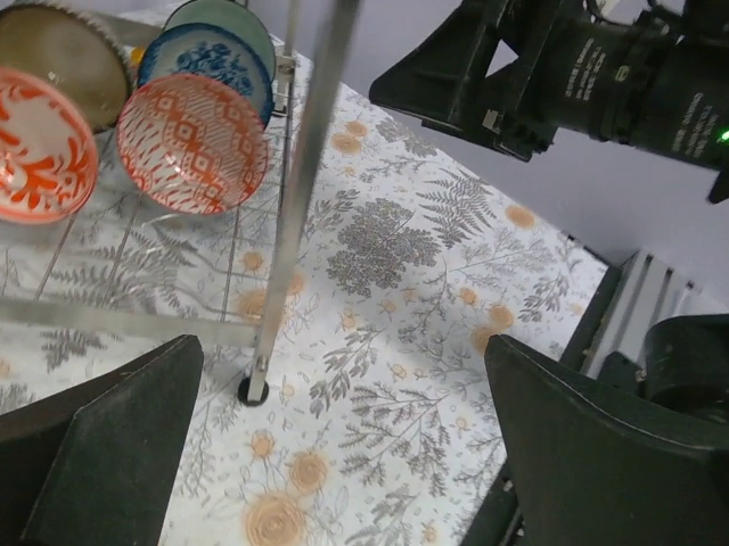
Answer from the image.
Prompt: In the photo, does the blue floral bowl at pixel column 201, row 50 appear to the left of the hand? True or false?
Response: True

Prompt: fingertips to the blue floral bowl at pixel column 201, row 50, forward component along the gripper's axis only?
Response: Around 0.350 metres

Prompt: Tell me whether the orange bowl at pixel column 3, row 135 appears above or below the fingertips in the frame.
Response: Above

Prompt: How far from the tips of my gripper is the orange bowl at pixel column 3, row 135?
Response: Around 0.376 metres

